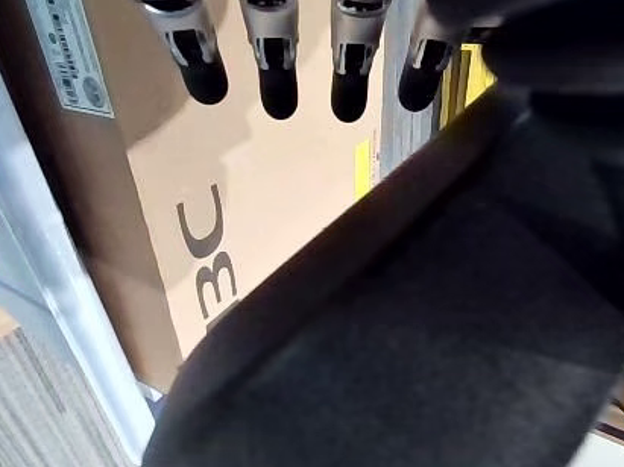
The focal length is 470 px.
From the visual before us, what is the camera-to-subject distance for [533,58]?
0.194 ft

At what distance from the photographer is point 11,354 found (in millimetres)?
844

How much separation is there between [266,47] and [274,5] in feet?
0.080

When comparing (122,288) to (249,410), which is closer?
(249,410)

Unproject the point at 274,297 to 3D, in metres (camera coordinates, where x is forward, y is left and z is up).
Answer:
(0.094, 0.008, -0.013)

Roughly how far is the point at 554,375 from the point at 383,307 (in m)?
0.032

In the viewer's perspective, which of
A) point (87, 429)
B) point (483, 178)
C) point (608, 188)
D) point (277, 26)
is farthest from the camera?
point (87, 429)

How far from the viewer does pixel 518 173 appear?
0.091 m

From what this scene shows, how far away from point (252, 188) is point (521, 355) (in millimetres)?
312

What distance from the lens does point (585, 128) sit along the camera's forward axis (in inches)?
2.46

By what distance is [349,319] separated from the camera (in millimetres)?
88

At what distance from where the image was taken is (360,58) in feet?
0.533

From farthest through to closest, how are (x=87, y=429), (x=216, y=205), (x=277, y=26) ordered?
(x=87, y=429) > (x=216, y=205) > (x=277, y=26)

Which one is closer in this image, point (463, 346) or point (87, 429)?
point (463, 346)

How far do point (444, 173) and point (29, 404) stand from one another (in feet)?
3.382

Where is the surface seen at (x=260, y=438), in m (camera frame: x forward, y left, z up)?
(0.083, 0.009, -0.036)

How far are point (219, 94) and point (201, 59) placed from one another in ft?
0.067

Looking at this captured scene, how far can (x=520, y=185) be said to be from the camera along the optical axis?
0.090m

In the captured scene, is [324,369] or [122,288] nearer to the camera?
[324,369]

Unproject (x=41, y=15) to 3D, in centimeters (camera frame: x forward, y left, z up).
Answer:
(26.2, 14.6, 11.8)

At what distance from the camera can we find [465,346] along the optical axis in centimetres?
8.6

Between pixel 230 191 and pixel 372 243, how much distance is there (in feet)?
0.912

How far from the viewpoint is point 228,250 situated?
1.239ft
